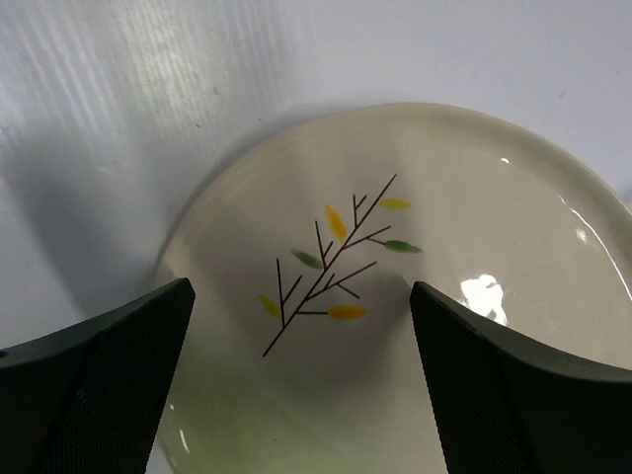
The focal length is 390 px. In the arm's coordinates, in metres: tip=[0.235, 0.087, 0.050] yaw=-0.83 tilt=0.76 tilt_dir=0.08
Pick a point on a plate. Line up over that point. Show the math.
Plate: at (303, 247)
Going straight down, the gripper lands at: (274, 265)
Gap right in the image ≈ 0.013 m
Gap up in the image ≈ 0.007 m
Image right, in the arm's axes = (cos(yaw), sin(yaw)) = (cos(-0.83), sin(-0.83)) = (0.675, -0.738)
Image up, in the arm's axes = (-sin(yaw), cos(yaw)) = (0.738, 0.675)
Move = gap right · image right + gap up · image up = 0.013 · (0.675, -0.738) + 0.007 · (0.738, 0.675) = (0.014, -0.005) m
Target = tip + move = (0.235, 0.087) + (0.014, -0.005) = (0.249, 0.082) m
Length of the move = √(0.014² + (-0.005)²) = 0.015 m
Lined up before moving (within 0.02 m)? 0.015 < 0.02, so yes
